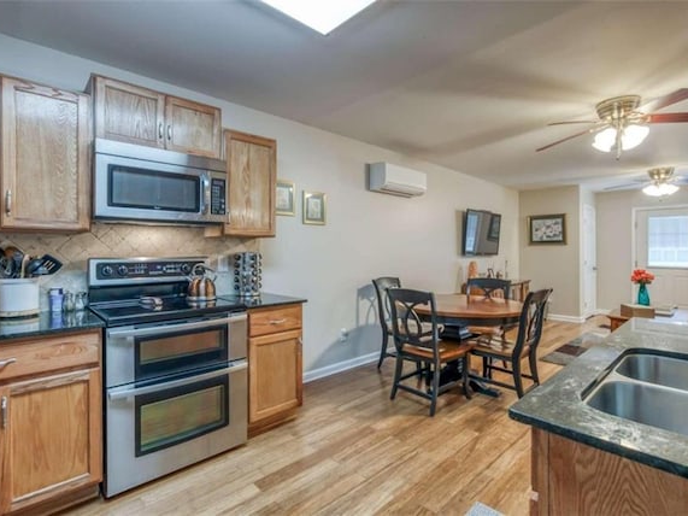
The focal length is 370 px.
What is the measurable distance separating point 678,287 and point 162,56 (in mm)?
8214

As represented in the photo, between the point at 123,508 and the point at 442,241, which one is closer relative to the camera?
the point at 123,508

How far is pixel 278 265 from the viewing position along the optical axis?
3.26 meters

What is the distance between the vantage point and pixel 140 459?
1891 mm

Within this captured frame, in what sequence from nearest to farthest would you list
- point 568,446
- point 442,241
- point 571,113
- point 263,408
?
point 568,446 < point 263,408 < point 571,113 < point 442,241

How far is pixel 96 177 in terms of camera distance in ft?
6.47

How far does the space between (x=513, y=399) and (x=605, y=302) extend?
5.37 m

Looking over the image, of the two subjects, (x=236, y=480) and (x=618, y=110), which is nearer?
(x=236, y=480)

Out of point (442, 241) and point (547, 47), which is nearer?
point (547, 47)

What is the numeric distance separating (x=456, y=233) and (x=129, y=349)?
4.59m

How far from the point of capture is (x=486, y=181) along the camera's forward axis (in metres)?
6.12

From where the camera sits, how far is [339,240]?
12.4 feet

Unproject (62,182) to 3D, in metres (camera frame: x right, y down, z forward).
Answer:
(-1.50, -0.40, 1.92)

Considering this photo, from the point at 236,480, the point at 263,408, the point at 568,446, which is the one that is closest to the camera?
the point at 568,446

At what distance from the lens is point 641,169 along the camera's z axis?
5.20 metres

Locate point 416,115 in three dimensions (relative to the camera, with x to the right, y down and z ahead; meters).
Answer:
(0.61, -1.22, 3.19)

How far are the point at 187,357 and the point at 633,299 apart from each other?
7.64 m

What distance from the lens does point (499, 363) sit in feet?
13.5

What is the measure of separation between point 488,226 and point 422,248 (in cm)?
170

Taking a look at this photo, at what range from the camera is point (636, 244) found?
687 centimetres

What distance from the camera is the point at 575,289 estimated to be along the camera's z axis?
6439 mm

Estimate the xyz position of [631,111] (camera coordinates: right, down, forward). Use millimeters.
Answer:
(2145, -1093, 2853)

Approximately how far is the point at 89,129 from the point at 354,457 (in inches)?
95.2
